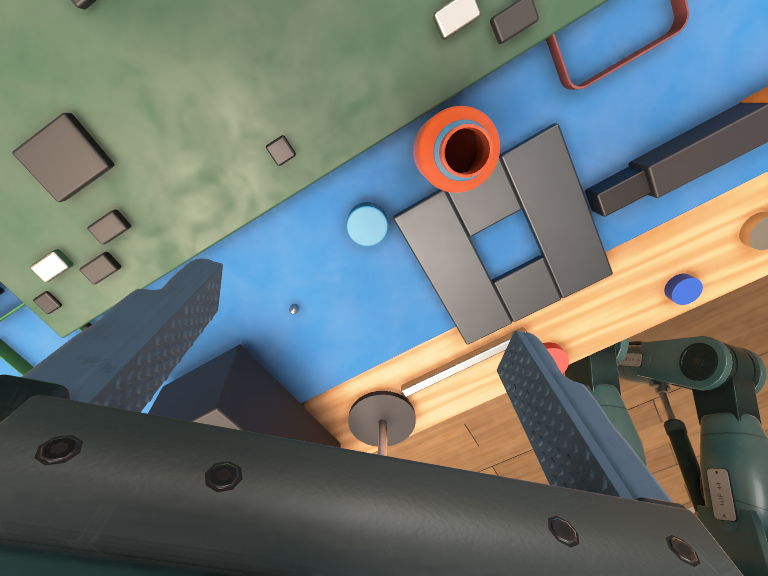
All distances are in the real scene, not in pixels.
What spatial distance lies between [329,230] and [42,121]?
203mm

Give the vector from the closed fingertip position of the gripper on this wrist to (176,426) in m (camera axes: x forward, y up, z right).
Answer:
(-0.093, -0.008, -0.025)

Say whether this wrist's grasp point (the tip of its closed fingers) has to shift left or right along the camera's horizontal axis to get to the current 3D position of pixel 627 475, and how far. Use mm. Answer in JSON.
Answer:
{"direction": "right", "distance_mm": 63}

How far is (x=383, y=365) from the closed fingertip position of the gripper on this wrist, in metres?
0.238

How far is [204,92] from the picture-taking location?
0.262 meters

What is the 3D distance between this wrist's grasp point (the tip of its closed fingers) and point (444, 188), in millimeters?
118

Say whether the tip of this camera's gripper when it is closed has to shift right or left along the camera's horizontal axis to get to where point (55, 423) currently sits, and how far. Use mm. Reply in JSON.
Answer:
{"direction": "left", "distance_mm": 39}

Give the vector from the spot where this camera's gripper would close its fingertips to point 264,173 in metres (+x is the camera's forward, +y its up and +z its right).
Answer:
(0.133, 0.094, -0.080)

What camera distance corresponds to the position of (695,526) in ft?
0.224

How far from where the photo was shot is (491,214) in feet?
1.005

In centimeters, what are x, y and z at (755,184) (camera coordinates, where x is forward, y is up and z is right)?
(31.8, 8.3, 29.6)

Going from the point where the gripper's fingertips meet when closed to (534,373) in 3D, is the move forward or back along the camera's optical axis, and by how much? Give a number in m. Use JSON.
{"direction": "back", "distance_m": 0.019}

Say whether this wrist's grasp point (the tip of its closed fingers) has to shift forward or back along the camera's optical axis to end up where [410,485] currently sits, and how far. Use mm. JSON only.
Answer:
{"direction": "back", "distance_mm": 92}

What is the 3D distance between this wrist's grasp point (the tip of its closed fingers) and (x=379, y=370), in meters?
0.241

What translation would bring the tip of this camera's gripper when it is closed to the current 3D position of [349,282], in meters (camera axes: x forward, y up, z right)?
(0.184, 0.017, -0.024)

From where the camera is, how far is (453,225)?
309 millimetres

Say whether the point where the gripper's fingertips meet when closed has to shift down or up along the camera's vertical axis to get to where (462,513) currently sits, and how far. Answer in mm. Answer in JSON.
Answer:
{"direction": "down", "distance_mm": 21}

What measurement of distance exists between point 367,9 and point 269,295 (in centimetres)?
21.9

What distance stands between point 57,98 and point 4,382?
281 mm

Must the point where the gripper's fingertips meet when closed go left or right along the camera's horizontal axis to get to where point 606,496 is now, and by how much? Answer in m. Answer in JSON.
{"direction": "right", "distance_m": 0.044}
